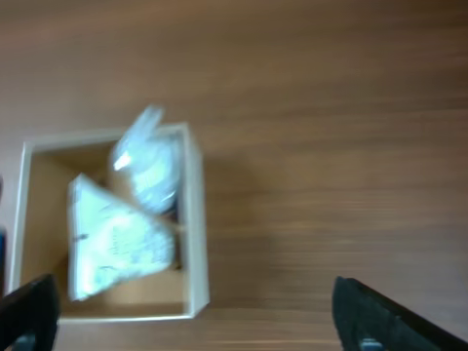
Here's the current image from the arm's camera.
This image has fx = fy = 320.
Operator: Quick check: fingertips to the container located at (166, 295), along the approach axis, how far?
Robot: 22.0 centimeters
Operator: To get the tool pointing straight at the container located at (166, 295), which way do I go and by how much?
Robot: 4.8 centimeters left / 22.7 centimeters down
